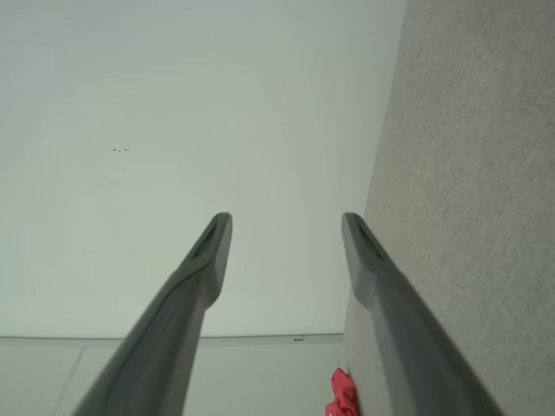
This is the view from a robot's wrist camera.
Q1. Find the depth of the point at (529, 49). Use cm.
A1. The camera is separated from the point at (529, 49) by 13.8 cm.

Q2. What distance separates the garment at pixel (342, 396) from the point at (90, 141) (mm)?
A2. The real-world distance between the garment at pixel (342, 396) and the point at (90, 141) is approximately 722 mm.

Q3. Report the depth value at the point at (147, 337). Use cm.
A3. The point at (147, 337) appears at a camera distance of 6.5 cm.

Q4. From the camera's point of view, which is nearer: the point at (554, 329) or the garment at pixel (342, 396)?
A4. Comparing how far the point at (554, 329) and the garment at pixel (342, 396) are from the camera, the nearer is the point at (554, 329).

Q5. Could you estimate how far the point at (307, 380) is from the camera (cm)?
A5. The camera sees the point at (307, 380) at a depth of 93.0 cm.

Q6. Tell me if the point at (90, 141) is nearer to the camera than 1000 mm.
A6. Yes

